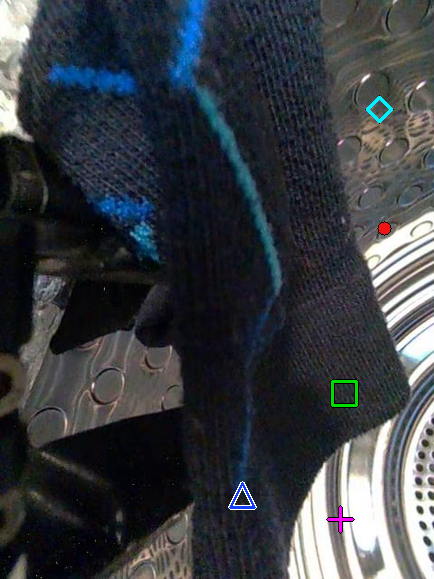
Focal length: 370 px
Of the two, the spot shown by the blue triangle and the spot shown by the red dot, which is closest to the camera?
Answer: spot shown by the blue triangle
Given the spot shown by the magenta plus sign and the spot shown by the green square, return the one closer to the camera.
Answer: spot shown by the green square
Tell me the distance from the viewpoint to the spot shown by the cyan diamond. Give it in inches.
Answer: 10.3
